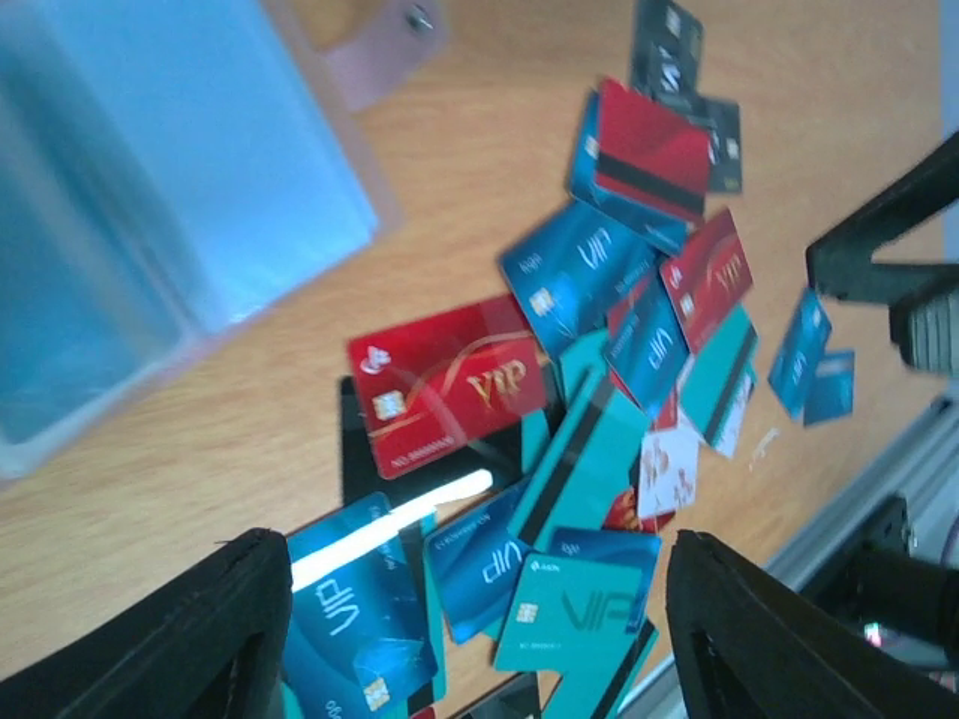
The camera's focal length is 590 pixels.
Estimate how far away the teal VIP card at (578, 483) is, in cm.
28.2
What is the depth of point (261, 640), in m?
0.089
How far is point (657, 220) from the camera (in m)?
0.300
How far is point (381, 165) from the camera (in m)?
0.213
